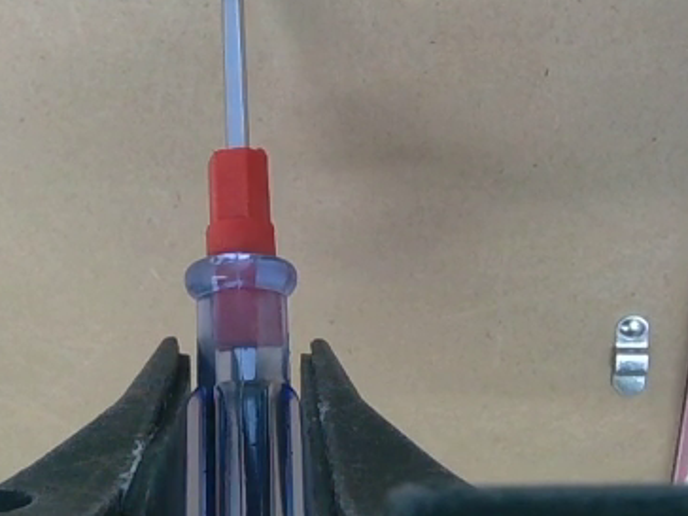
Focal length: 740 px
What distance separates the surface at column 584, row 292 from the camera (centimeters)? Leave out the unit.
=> 19.2
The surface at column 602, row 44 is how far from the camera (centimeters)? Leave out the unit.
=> 16.5
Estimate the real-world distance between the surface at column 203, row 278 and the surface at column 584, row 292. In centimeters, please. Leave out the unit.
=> 10.4
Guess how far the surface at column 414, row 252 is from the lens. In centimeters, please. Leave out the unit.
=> 19.6
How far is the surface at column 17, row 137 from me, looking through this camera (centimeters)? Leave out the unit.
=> 20.0
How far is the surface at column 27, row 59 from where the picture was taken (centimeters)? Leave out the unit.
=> 19.0
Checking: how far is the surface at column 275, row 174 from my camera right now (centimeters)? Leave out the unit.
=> 19.3
